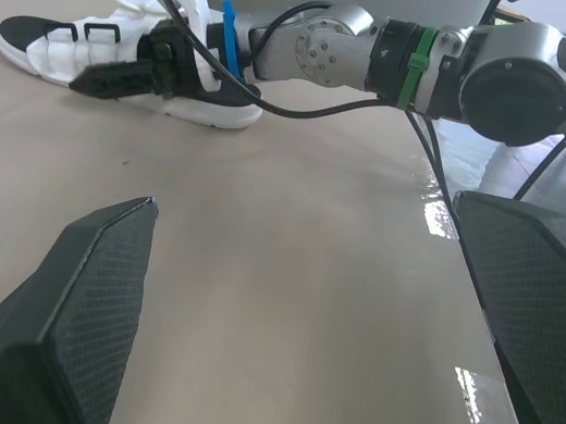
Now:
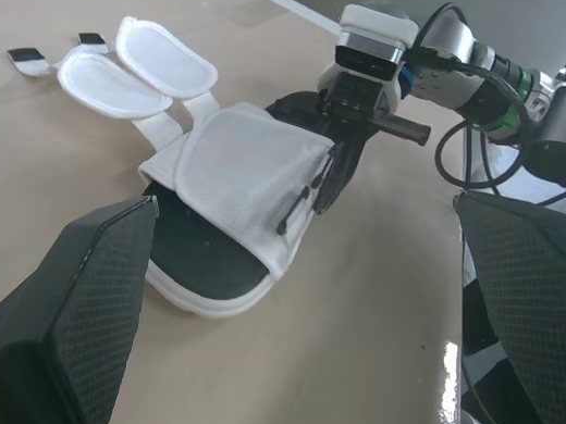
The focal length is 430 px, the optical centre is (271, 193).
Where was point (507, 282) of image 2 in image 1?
on the gripper
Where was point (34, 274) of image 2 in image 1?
on the gripper
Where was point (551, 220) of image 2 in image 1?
on the gripper
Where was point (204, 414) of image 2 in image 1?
out of view
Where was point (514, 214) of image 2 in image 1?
on the gripper
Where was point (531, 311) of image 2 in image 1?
on the gripper
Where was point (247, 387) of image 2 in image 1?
out of view
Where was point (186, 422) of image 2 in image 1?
out of view
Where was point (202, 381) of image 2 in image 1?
out of view
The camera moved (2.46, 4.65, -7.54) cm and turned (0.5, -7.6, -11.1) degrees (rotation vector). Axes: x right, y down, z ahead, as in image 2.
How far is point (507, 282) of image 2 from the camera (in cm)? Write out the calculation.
Match in image 1: it moves with the camera, so can't triangulate
Depth ≈ 8.0 cm
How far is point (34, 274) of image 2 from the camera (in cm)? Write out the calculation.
Match in image 1: it moves with the camera, so can't triangulate
Depth ≈ 6.5 cm
